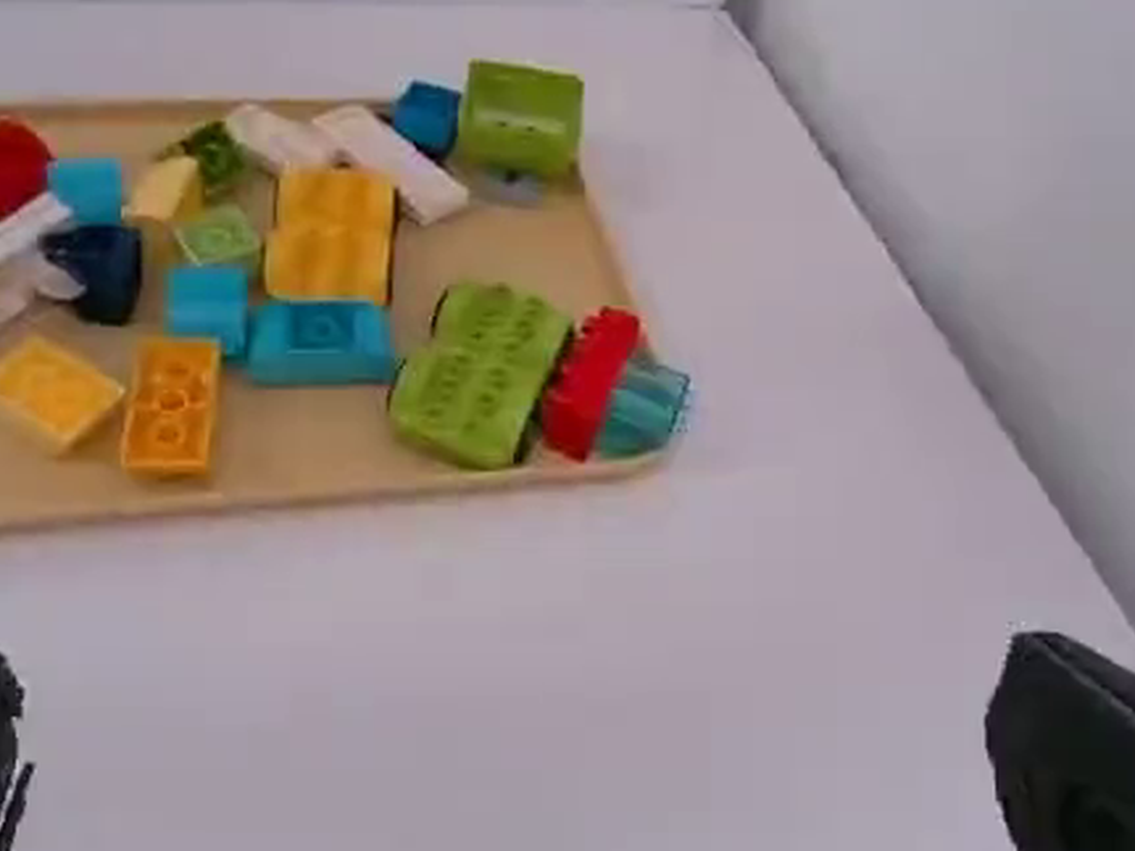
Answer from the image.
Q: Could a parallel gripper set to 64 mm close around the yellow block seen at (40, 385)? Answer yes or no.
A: Yes.
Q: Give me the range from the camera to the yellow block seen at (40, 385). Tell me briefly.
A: Along the camera's viewing axis, the yellow block seen at (40, 385) is 406 mm out.
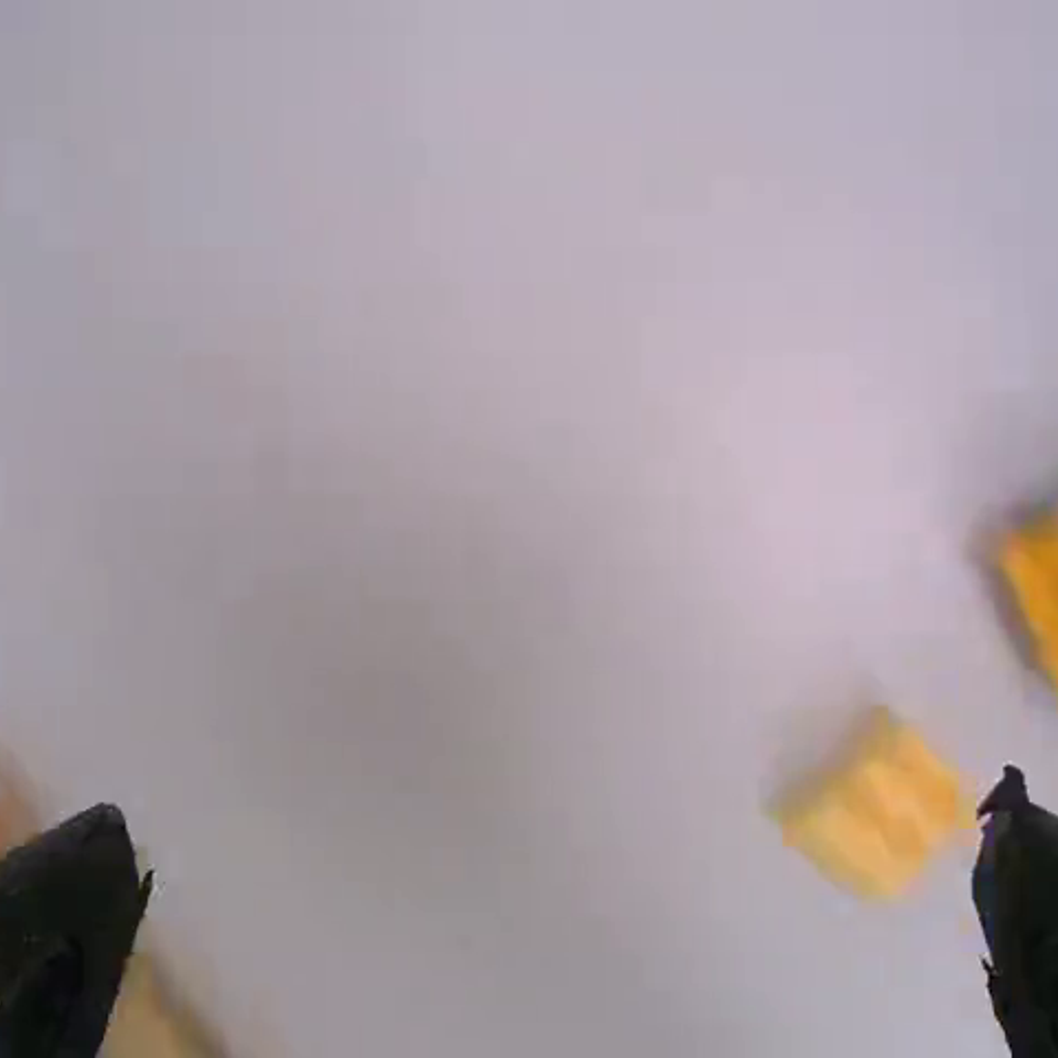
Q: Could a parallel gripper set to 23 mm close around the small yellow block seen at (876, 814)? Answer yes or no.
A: No.
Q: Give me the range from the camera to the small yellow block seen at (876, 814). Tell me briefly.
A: Along the camera's viewing axis, the small yellow block seen at (876, 814) is 265 mm out.
